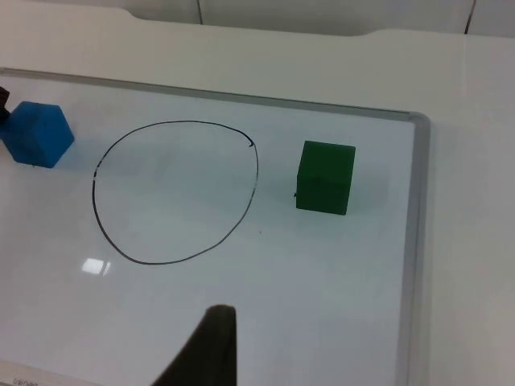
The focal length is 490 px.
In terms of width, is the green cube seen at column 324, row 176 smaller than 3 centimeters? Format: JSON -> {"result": false}
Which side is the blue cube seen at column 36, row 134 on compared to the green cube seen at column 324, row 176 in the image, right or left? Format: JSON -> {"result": "left"}
